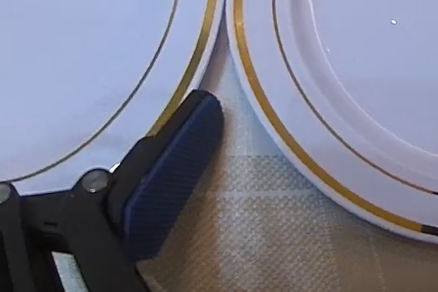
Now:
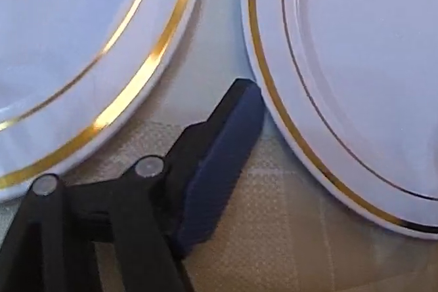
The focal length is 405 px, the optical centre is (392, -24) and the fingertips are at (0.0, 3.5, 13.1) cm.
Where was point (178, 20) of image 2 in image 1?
[201, 53]
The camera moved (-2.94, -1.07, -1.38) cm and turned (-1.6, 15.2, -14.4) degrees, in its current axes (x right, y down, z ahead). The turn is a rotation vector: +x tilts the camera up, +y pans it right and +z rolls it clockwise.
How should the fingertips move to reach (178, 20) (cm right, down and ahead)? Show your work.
In image 1: (201, 53)
Lens distortion: significant, but it mostly cancels in the depth
With the camera's turn undone = (201, 53) rotated by (1.6, -15.2, 14.4) degrees = (33, -19)
Shift in x = 33 - 178 = -145 px
Pixels from centre = 33 - 392 = -359 px
Depth = (focal length * move right - pixels from centre * move ahead) / shift = (405 * (-2.94) - (-359) * (-1.38)) / (-145) = (-1190.7 - 495.42) / (-145) = -1686.12 / (-145) = 11.6 cm
Right of the camera ≈ -6.8 cm
Down from the camera ≈ 1.4 cm
Offset = (right, down, depth) - fingertips = (-6.8, 1.4, 11.6) - (0.0, 3.5, 13.1) = (-6.8, -2.1, -1.5) cm
Would closing now pinch that exact spot? no
